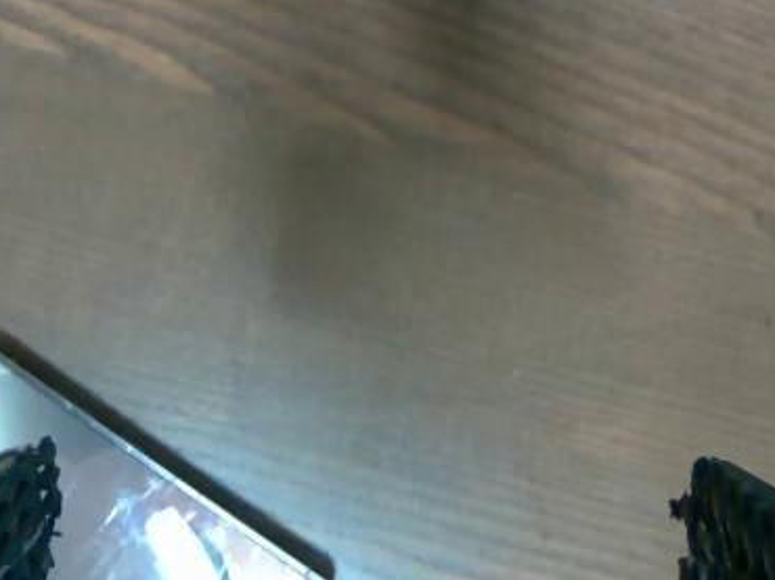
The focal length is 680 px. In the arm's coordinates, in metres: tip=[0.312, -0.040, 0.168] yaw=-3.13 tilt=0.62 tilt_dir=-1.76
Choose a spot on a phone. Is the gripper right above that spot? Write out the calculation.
Phone: at (166, 568)
Going straight down, the gripper lands at: (319, 406)
Error right in the image ≈ -0.055 m
Error up in the image ≈ -0.057 m
Image right, in the arm's axes = (cos(yaw), sin(yaw)) = (cos(-3.13), sin(-3.13)) = (-1.000, -0.012)
Image up, in the arm's axes = (-sin(yaw), cos(yaw)) = (0.012, -1.000)
Move = error right * image right + error up * image up = -0.055 * (-1.000, -0.012) + (-0.057) * (0.012, -1.000) = (0.054, 0.058) m
Target = tip + move = (0.312, -0.040) + (0.054, 0.058) = (0.366, 0.018) m
Length of the move = sqrt(0.054^2 + 0.058^2) = 0.079 m
Lined up (within 0.02 m)? 0.079 >= 0.02, so no
